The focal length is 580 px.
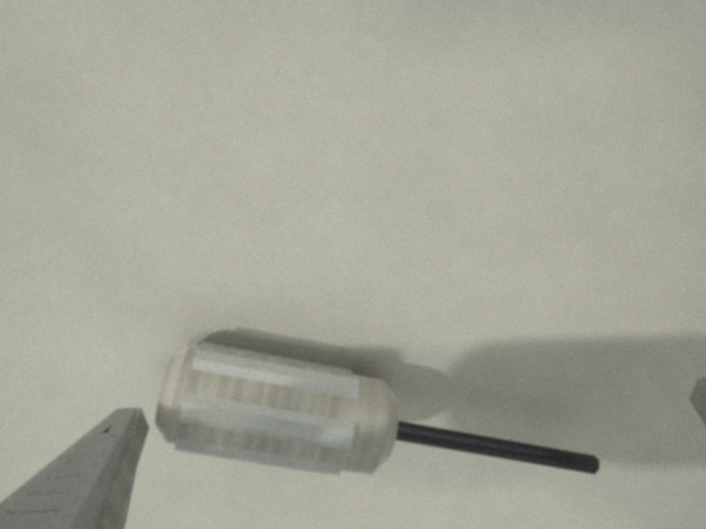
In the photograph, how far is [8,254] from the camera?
11.4cm

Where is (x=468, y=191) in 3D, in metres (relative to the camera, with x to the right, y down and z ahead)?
(0.021, -0.013, 0.104)

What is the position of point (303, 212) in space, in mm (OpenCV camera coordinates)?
(-9, -10, 107)

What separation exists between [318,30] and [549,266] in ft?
0.20

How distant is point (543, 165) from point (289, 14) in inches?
1.92

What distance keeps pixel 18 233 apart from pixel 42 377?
4.3 cm

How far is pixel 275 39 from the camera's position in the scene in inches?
3.45

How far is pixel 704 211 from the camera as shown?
106 mm

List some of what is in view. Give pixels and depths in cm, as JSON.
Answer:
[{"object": "screwdriver", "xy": [307, 416], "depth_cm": 11.6}]

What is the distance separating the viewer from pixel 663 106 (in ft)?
0.31

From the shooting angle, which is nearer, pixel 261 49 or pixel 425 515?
pixel 261 49

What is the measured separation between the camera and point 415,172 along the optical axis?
0.10 meters

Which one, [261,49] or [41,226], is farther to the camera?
[41,226]

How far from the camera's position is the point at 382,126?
9.6cm

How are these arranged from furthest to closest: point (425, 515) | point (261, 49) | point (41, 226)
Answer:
point (425, 515)
point (41, 226)
point (261, 49)

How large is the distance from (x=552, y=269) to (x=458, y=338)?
2.6 cm

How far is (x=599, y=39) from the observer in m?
0.09

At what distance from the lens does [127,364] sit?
0.13 metres
